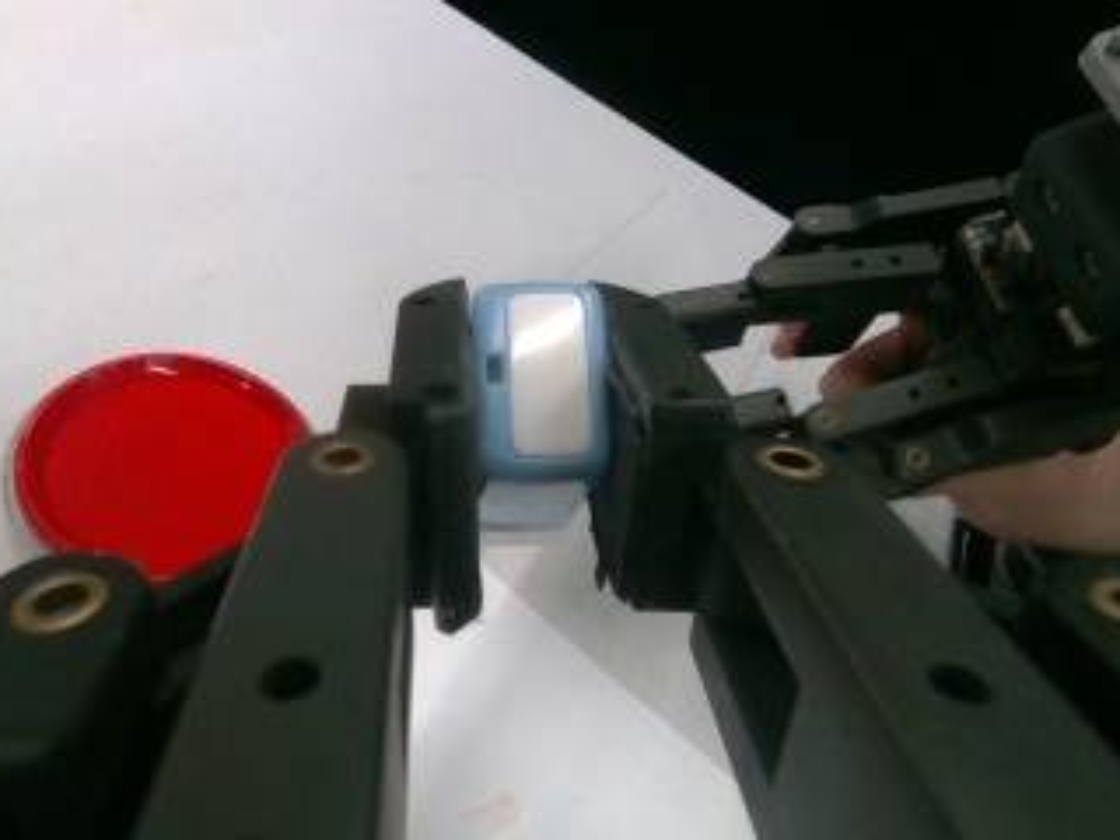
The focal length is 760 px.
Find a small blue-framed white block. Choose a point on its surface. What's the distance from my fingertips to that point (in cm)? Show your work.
Where the fingertips would meet: pixel (506, 387), depth ≈ 10.8 cm
Small blue-framed white block: pixel (537, 320), depth ≈ 10.0 cm
Forward = object depth − fingertip depth = 10.0 − 10.8 = -0.8 cm
Right of the fingertips ≈ 0.4 cm
Down from the fingertips ≈ -0.9 cm
Distance = √(forward² + right² + down²) = √((-0.8)² + 0.4² + (-0.9)²) = 1.3 cm
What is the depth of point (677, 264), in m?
0.387
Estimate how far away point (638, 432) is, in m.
0.085
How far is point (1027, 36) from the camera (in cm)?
56.3
